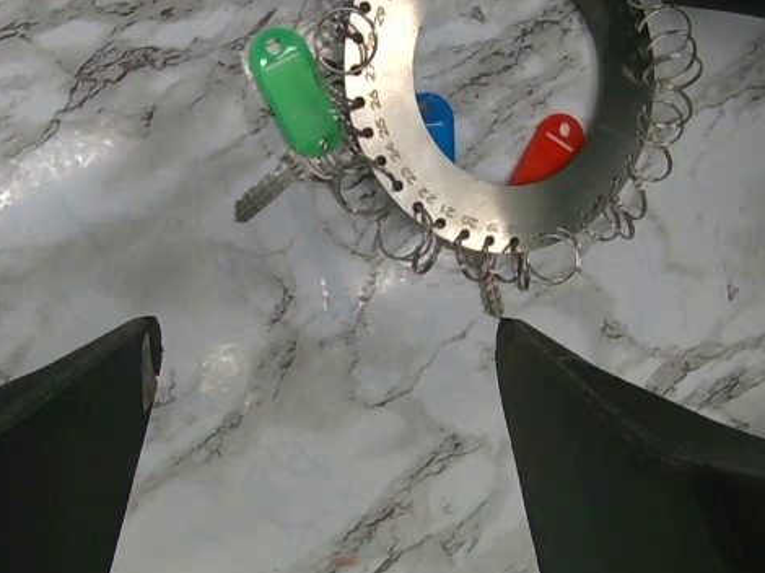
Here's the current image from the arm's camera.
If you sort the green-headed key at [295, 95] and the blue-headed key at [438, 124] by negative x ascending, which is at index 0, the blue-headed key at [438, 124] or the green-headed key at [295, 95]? the blue-headed key
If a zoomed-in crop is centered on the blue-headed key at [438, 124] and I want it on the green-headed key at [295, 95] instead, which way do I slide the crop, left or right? left
